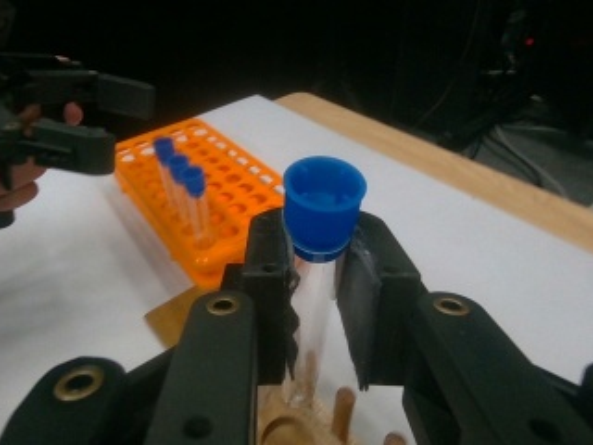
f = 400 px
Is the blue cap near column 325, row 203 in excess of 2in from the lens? yes
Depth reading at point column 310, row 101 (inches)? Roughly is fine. 27
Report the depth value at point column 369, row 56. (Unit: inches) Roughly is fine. 65
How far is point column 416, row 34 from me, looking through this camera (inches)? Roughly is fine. 58
